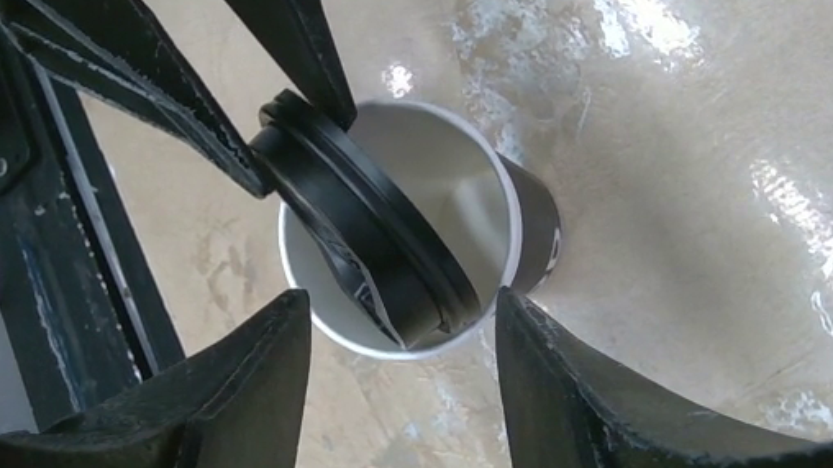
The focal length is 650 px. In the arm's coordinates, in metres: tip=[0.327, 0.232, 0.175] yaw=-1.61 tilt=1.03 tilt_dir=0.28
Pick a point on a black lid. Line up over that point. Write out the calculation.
Black lid: at (387, 256)
Going straight down, the gripper lands at: (434, 300)
Error right in the picture ≈ -0.009 m
Error up in the picture ≈ 0.011 m
Picture right, in the arm's axes = (cos(yaw), sin(yaw)) = (cos(-1.61), sin(-1.61)) = (-0.039, -0.999)
Picture up, in the arm's axes = (-sin(yaw), cos(yaw)) = (0.999, -0.039)
Move = error right · picture right + error up · picture up = -0.009 · (-0.039, -0.999) + 0.011 · (0.999, -0.039) = (0.011, 0.009) m
Target = tip + move = (0.327, 0.232) + (0.011, 0.009) = (0.338, 0.241) m
Distance to move = √(0.011² + 0.009²) = 0.014 m
Already lined up (within 0.02 m)? 0.014 < 0.02, so yes
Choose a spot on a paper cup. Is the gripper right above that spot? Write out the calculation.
Paper cup: at (515, 230)
Going straight down, the gripper lands at: (434, 300)
Error right in the picture ≈ 0.009 m
Error up in the picture ≈ 0.019 m
Picture right, in the arm's axes = (cos(yaw), sin(yaw)) = (cos(-1.61), sin(-1.61)) = (-0.039, -0.999)
Picture up, in the arm's axes = (-sin(yaw), cos(yaw)) = (0.999, -0.039)
Move = error right · picture right + error up · picture up = 0.009 · (-0.039, -0.999) + 0.019 · (0.999, -0.039) = (0.019, -0.010) m
Target = tip + move = (0.327, 0.232) + (0.019, -0.010) = (0.346, 0.222) m
Distance to move = √(0.019² + (-0.010)²) = 0.021 m
Lined up (within 0.02 m)? 0.021 ≥ 0.02, so no
